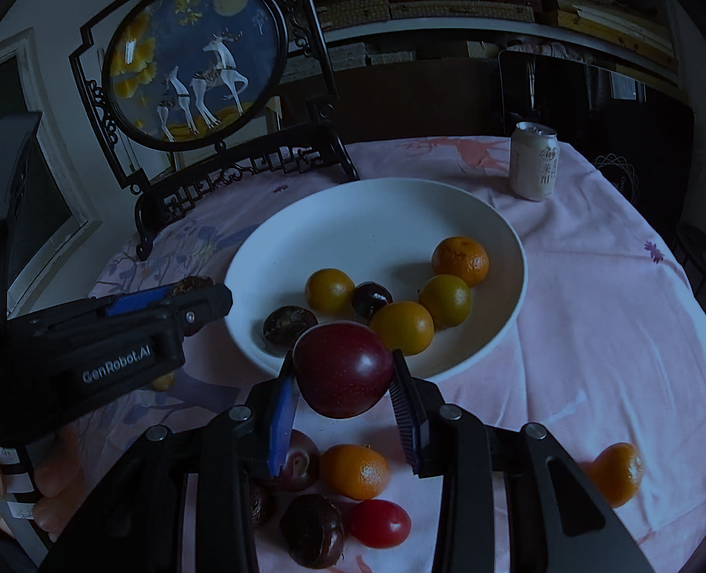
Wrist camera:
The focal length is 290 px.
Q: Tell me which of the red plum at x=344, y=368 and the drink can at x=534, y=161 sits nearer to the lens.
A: Pretty sure it's the red plum.
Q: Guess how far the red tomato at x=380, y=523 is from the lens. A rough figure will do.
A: The red tomato at x=380, y=523 sits about 11 cm away.
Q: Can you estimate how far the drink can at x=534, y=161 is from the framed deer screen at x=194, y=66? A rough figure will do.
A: About 48 cm, straight-line.
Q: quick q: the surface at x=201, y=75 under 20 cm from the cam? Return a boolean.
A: False
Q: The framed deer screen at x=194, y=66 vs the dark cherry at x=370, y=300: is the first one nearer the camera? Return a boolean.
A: False
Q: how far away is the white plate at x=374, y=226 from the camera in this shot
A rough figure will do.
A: Around 31 cm.
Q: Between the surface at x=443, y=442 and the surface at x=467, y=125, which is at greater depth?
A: the surface at x=467, y=125
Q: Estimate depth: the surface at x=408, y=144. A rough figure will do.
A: The depth is 49 cm.
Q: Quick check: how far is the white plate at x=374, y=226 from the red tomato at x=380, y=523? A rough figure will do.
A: My estimate is 27 cm.
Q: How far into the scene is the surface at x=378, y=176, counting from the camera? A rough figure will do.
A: Maybe 41 cm.
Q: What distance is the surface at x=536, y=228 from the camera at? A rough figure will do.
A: The camera is 26 cm from the surface at x=536, y=228.
